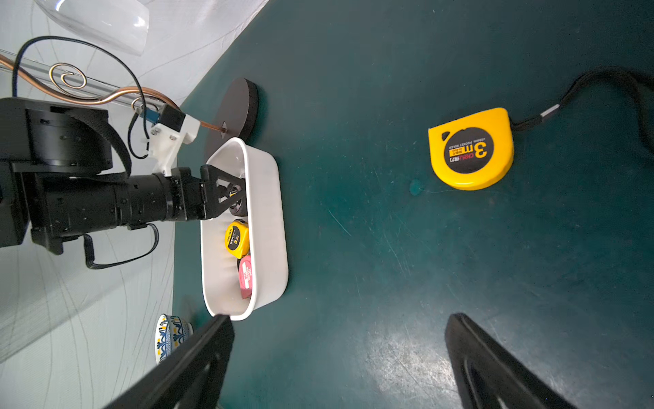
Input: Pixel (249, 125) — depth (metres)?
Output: approx. 0.44 metres
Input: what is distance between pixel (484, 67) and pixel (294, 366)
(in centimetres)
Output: approx. 39 centimetres
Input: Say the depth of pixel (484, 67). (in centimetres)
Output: approx. 20 centimetres
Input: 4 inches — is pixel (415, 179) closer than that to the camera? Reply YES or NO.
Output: NO
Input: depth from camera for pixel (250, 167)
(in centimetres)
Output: approx. 33 centimetres
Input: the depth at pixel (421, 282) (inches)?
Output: approx. 9 inches
